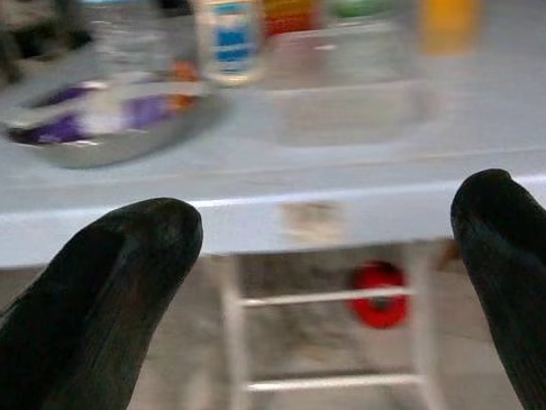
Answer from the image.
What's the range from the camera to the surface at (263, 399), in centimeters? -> 95.0 cm
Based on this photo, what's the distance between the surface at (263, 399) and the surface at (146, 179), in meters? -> 0.790 m
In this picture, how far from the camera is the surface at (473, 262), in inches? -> 3.6 in
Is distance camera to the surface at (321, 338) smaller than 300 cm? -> Yep
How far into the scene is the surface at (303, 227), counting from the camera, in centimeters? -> 24.3 cm
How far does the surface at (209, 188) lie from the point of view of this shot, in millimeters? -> 264 mm
